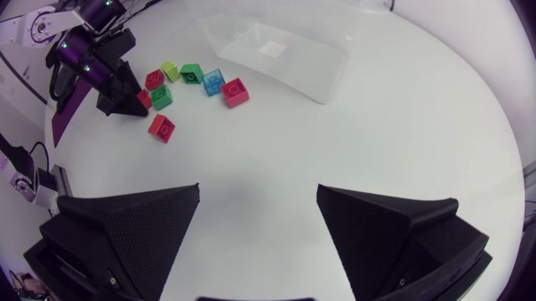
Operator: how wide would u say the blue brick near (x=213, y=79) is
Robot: ~0.032 m
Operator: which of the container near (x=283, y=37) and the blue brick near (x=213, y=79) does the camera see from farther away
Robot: the blue brick
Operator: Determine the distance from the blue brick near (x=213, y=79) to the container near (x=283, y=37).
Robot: ~0.126 m
